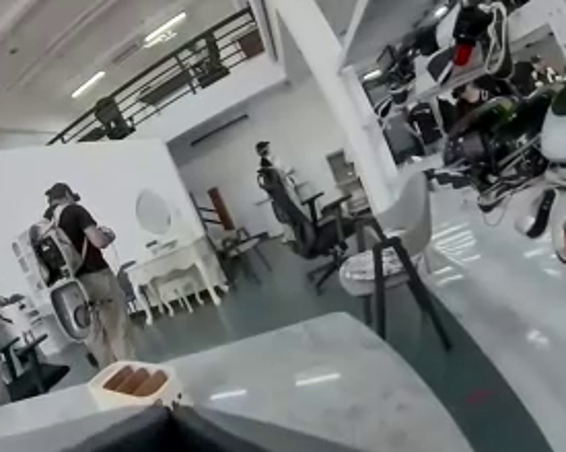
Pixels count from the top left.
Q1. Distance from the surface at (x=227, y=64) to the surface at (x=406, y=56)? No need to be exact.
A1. 463 cm

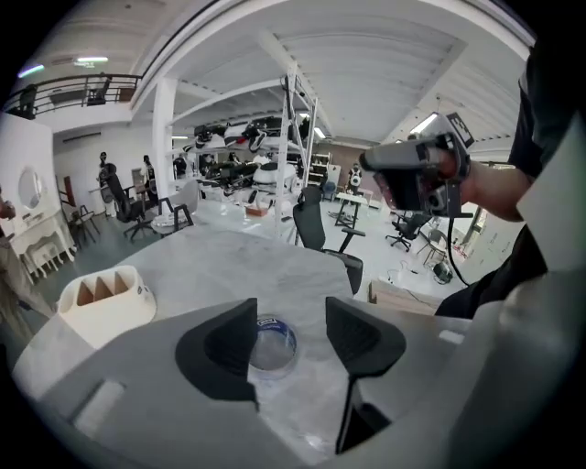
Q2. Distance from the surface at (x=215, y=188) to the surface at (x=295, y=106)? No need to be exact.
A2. 110 cm

